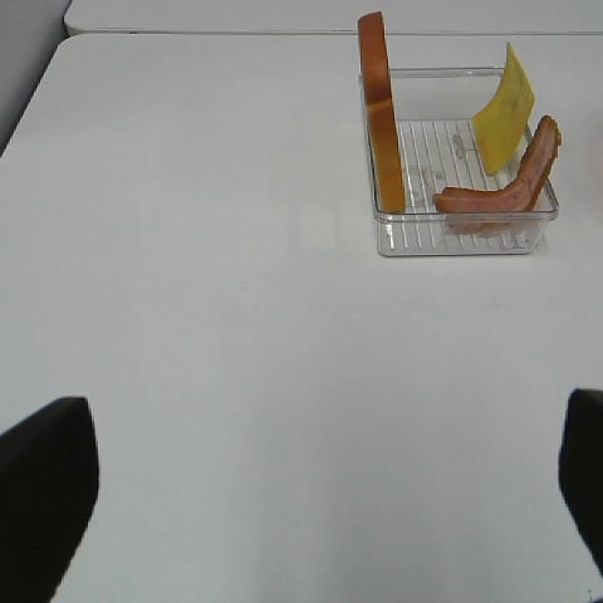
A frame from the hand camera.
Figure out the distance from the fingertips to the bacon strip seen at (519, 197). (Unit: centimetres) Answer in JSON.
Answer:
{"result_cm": 41.2}
